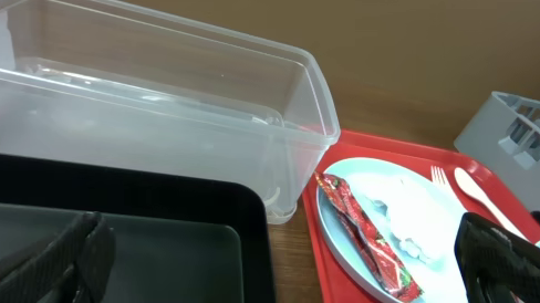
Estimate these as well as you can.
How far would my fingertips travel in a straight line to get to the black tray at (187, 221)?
The black tray lies roughly 22.4 centimeters from the fingertips.
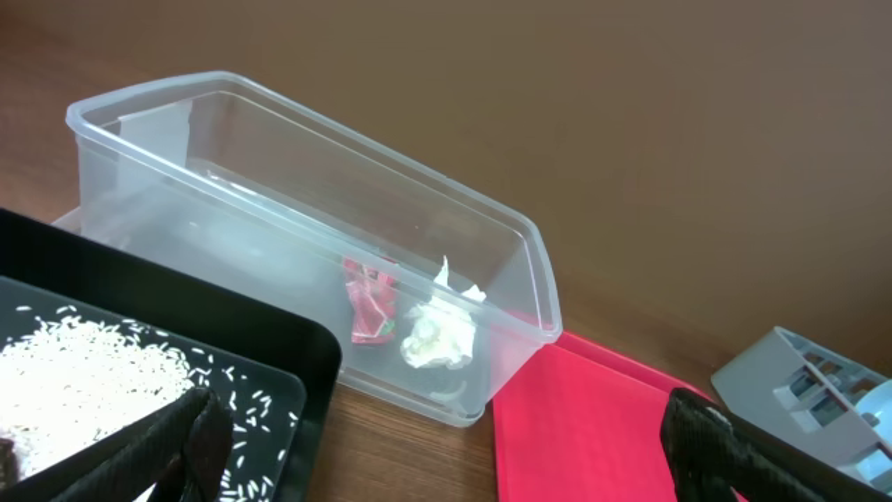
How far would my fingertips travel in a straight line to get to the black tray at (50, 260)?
The black tray at (50, 260) lies roughly 27.3 centimeters from the fingertips.
